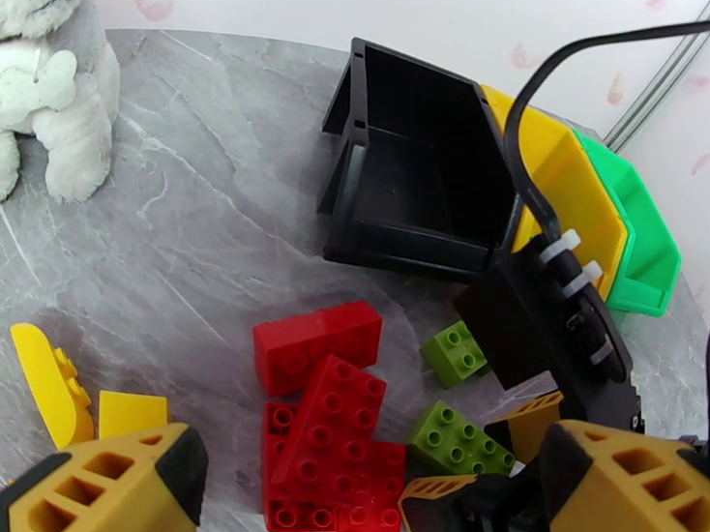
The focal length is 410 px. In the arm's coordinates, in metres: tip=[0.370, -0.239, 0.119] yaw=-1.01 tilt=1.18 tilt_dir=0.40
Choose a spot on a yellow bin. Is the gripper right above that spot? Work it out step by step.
Yellow bin: at (557, 162)
Going straight down, the gripper lands at: (313, 474)
Gap right in the image ~ 0.222 m
Gap up in the image ~ 0.287 m
Image right, in the arm's axes = (cos(yaw), sin(yaw)) = (cos(-1.01), sin(-1.01)) = (0.532, -0.847)
Image up, in the arm's axes = (-sin(yaw), cos(yaw)) = (0.847, 0.532)
Move = gap right * image right + gap up * image up = 0.222 * (0.532, -0.847) + 0.287 * (0.847, 0.532) = (0.361, -0.035) m
Target = tip + move = (0.370, -0.239) + (0.361, -0.035) = (0.731, -0.274) m
Length of the move = sqrt(0.361**2 + (-0.035)**2) = 0.363 m
Lined up (within 0.02 m)? 0.363 >= 0.02, so no
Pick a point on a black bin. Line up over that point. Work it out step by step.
Black bin: at (420, 200)
Going straight down, the gripper lands at: (313, 474)
Gap right in the image ~ 0.081 m
Gap up in the image ~ 0.215 m
Image right, in the arm's axes = (cos(yaw), sin(yaw)) = (cos(-1.01), sin(-1.01)) = (0.532, -0.847)
Image up, in the arm's axes = (-sin(yaw), cos(yaw)) = (0.847, 0.532)
Move = gap right * image right + gap up * image up = 0.081 * (0.532, -0.847) + 0.215 * (0.847, 0.532) = (0.225, 0.046) m
Target = tip + move = (0.370, -0.239) + (0.225, 0.046) = (0.595, -0.193) m
Length of the move = sqrt(0.225**2 + 0.046**2) = 0.230 m
Lined up before the move (within 0.02 m)? 0.230 >= 0.02, so no
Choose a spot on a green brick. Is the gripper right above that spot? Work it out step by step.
Green brick: at (453, 354)
Going straight down, the gripper lands at: (313, 474)
Gap right in the image ~ 0.085 m
Gap up in the image ~ 0.078 m
Image right, in the arm's axes = (cos(yaw), sin(yaw)) = (cos(-1.01), sin(-1.01)) = (0.532, -0.847)
Image up, in the arm's axes = (-sin(yaw), cos(yaw)) = (0.847, 0.532)
Move = gap right * image right + gap up * image up = 0.085 * (0.532, -0.847) + 0.078 * (0.847, 0.532) = (0.111, -0.030) m
Target = tip + move = (0.370, -0.239) + (0.111, -0.030) = (0.481, -0.269) m
Length of the move = sqrt(0.111**2 + (-0.030)**2) = 0.115 m
Lined up (within 0.02 m)? 0.115 >= 0.02, so no
